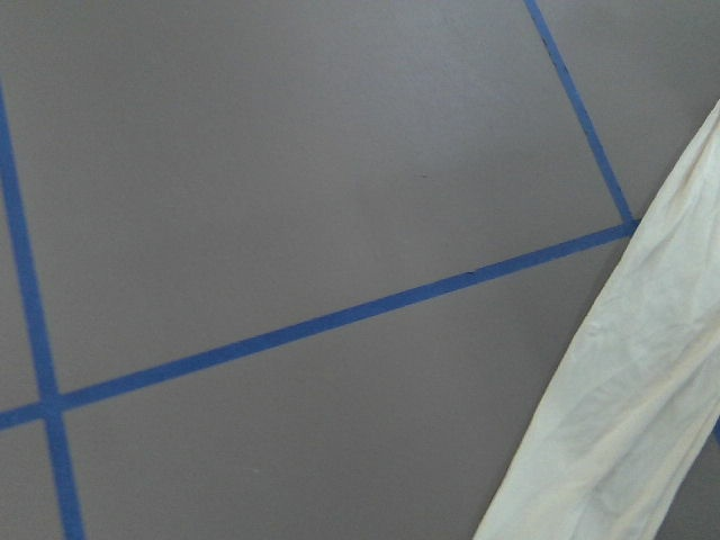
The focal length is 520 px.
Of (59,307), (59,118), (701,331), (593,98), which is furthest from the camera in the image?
(593,98)

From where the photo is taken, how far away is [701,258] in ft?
1.274

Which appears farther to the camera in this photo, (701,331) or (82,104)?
(701,331)

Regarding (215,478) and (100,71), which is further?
(100,71)

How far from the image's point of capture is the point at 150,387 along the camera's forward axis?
29.5 cm

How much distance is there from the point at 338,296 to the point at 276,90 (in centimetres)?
14.7

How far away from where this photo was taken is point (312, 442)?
304 mm

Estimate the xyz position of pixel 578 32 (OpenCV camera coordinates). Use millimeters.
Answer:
(176, -195, 422)

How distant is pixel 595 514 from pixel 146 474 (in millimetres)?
266

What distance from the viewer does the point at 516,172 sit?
0.376m

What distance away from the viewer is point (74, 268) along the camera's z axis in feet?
0.990

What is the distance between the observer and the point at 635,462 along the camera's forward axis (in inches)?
13.11

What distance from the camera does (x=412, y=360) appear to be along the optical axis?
1.076 ft

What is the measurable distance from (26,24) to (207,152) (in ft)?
0.467

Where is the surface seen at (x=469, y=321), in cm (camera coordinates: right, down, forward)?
(7.1, 3.1, 34.2)

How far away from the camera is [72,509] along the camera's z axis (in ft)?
0.895

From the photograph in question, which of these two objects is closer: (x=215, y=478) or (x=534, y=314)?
(x=215, y=478)

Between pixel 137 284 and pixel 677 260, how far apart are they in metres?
0.371

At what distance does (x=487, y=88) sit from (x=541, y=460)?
26.3cm

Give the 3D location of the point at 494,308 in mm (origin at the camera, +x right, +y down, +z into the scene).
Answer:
(89, 24, 347)

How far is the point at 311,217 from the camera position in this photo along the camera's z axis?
0.337 m

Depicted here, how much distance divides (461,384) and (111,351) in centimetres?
20.9

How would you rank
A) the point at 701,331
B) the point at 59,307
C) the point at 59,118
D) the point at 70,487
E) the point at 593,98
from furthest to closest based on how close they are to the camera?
1. the point at 593,98
2. the point at 701,331
3. the point at 59,118
4. the point at 59,307
5. the point at 70,487
